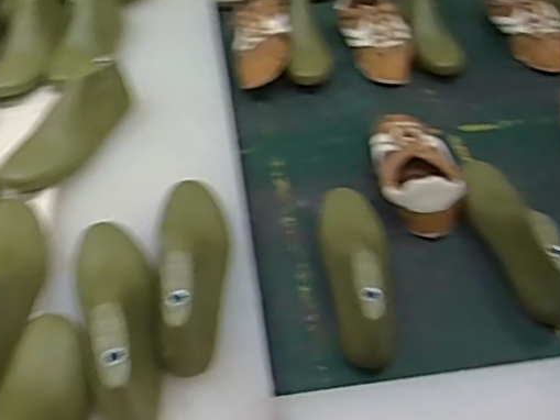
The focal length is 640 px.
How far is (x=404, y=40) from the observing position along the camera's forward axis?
1069 millimetres

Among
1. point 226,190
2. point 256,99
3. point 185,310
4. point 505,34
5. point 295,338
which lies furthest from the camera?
point 505,34

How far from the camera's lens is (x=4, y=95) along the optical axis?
920 millimetres

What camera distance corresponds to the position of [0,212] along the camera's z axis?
0.709 metres

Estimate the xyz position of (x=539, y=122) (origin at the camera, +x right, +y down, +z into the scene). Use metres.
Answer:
(0.397, -0.134, 0.981)

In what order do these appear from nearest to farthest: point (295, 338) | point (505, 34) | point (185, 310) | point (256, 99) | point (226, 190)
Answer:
point (185, 310) → point (295, 338) → point (226, 190) → point (256, 99) → point (505, 34)

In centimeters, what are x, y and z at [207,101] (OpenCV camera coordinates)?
(-10.2, -15.3, 90.1)

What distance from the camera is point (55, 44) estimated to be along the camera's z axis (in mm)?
981

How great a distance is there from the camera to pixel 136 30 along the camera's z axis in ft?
3.534

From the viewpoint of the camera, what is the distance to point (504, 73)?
1077 millimetres

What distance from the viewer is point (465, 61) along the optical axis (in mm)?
1081

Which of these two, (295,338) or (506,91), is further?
(506,91)

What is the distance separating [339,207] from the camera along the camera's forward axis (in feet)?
2.638

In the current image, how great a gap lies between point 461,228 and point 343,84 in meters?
0.353

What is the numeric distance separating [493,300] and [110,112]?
0.555m

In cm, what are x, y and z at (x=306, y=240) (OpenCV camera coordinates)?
(3.3, 3.8, 80.3)

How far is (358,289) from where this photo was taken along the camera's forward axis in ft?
2.137

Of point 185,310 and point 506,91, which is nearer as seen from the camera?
point 185,310

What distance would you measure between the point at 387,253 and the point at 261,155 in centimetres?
25.5

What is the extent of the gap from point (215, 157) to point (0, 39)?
0.433 meters

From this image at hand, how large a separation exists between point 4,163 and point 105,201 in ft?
0.436

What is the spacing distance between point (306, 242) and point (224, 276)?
0.518ft

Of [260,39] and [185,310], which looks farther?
[260,39]
